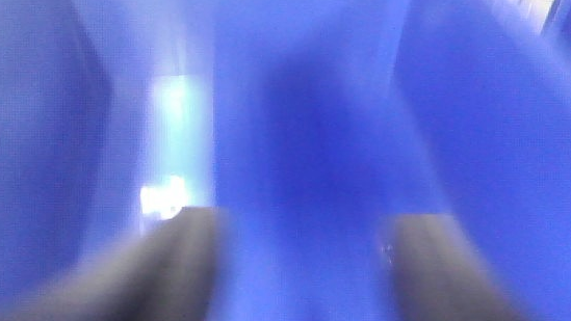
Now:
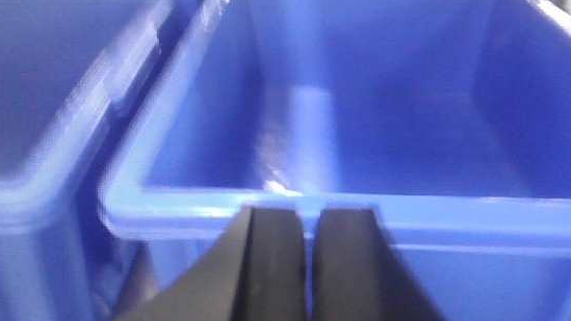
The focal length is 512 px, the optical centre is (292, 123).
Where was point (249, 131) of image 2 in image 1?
[81, 180]
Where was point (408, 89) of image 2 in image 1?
[312, 74]
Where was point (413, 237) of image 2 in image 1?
out of view
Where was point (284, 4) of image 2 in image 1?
out of view
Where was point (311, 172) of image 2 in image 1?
hidden
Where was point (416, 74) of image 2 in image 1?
[321, 54]
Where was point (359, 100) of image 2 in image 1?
[247, 96]
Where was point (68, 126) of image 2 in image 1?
out of view
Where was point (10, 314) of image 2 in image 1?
out of view
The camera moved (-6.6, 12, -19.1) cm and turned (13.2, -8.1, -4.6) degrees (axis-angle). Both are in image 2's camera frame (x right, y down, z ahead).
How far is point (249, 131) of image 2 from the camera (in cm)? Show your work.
Match in image 1: (81, 180)
Lens distortion: small
Corrected for the turn = (81, 180) rotated by (-13.2, 8.1, 4.6) degrees = (145, 284)
Disparity in y = 284 - 131 = 153 px
Pixels from centre = 284 - 123 = 161 px
Depth = (focal length * move down - pixels from centre * move ahead) / disparity = (512 * 12 - 161 * (-19.1)) / 153 = (6144 - (-3075.1)) / 153 = 9219.1 / 153 = 60.3 cm
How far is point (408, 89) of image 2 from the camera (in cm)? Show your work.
Match in image 1: (312, 74)
Lens distortion: small
Corrected for the turn = (312, 74) rotated by (-13.2, 8.1, 4.6) degrees = (385, 198)
Disparity in y = 198 - 89 = 109 px
Pixels from centre = 198 - 123 = 75 px
Depth = (focal length * move down - pixels from centre * move ahead) / disparity = (512 * 12 - 75 * (-19.1)) / 109 = (6144 - (-1432.5)) / 109 = 7576.5 / 109 = 69.5 cm
